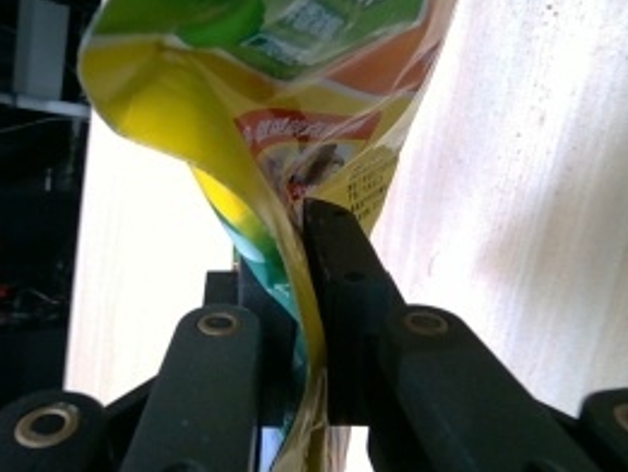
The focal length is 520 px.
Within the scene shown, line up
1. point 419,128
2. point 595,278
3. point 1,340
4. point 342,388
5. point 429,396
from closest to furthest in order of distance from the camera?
point 429,396
point 342,388
point 595,278
point 419,128
point 1,340

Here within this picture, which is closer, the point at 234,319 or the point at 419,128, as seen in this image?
the point at 234,319

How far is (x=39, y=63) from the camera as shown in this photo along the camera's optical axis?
1499 mm

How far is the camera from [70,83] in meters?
1.628

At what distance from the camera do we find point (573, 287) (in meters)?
0.209

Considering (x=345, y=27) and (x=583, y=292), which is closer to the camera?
(x=345, y=27)

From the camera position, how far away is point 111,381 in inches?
19.00

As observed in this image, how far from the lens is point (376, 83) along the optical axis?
95 mm

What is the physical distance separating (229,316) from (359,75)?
4.5cm

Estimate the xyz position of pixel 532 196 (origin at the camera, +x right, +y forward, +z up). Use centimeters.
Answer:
(8.7, 21.9, 1.6)

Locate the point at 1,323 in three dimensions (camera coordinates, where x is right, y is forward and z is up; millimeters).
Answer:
(-1067, 1669, -299)

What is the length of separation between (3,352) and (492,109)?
65.11 inches

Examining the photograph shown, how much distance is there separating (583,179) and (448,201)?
5.5 centimetres

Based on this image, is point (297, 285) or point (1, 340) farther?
point (1, 340)

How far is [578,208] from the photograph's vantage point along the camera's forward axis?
0.682 ft

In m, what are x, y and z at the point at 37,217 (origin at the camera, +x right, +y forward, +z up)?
(-0.937, 1.678, 0.062)

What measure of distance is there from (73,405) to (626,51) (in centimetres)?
21.4

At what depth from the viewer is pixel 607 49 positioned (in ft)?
0.665

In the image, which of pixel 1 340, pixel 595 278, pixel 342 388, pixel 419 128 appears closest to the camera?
pixel 342 388

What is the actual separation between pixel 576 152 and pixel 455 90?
0.197 feet

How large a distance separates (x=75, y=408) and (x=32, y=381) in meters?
1.752

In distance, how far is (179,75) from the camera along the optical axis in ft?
0.210

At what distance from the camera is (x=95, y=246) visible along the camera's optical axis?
0.513m
